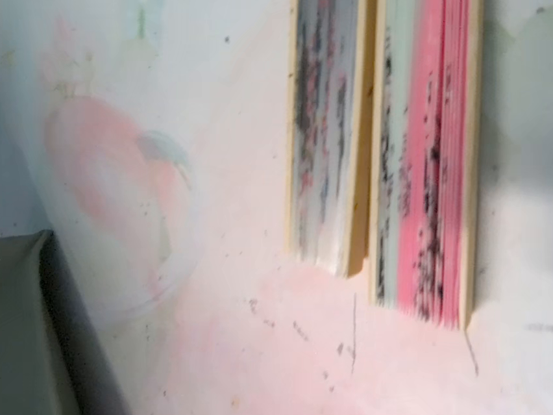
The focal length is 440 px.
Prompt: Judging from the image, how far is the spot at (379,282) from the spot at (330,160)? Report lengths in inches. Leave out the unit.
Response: 1.7

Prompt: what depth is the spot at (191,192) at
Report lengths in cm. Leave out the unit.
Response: 23.7

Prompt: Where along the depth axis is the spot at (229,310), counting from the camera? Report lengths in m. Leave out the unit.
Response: 0.226

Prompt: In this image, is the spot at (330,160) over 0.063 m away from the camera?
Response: Yes

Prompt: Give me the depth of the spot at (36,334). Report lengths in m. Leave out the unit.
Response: 0.343

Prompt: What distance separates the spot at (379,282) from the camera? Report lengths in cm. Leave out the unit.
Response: 14.3

